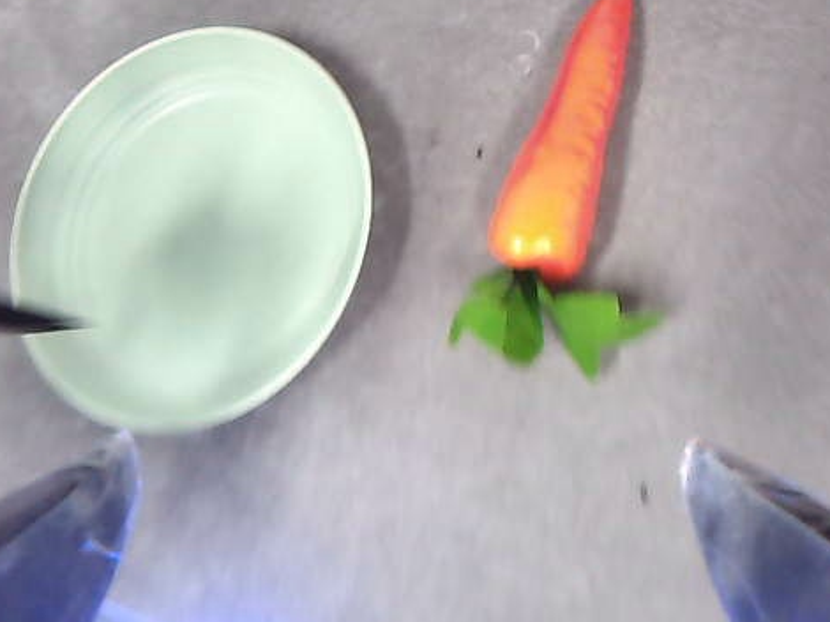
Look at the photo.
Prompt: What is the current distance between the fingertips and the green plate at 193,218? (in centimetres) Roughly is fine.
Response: 31 cm.

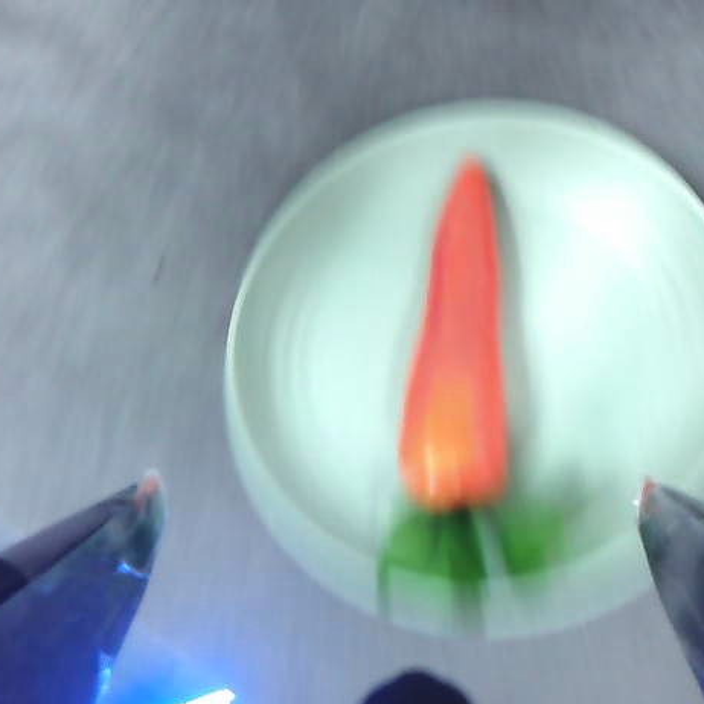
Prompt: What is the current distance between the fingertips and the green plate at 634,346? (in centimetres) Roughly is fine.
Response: 16 cm.

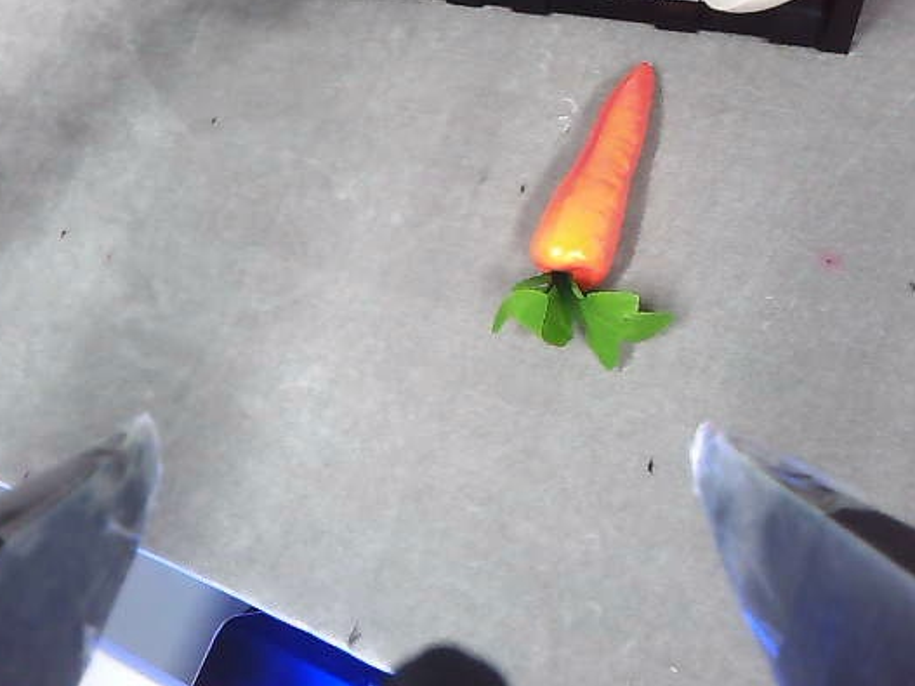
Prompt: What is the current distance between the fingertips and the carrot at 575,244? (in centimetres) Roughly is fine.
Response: 26 cm.

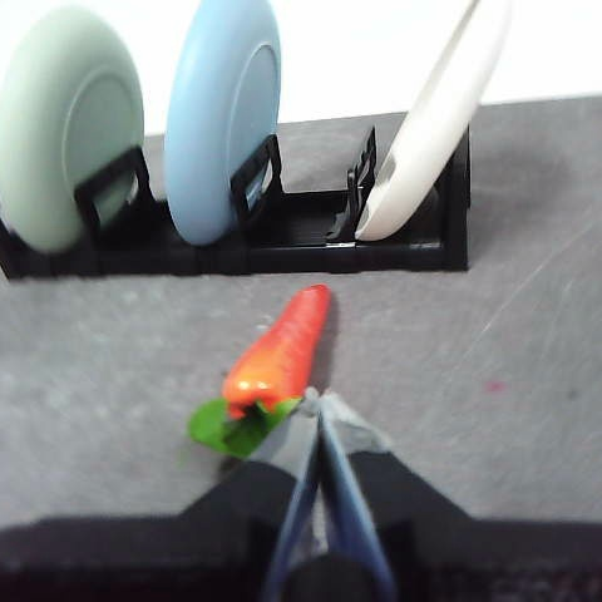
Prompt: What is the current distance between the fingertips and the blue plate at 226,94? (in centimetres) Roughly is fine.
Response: 29 cm.

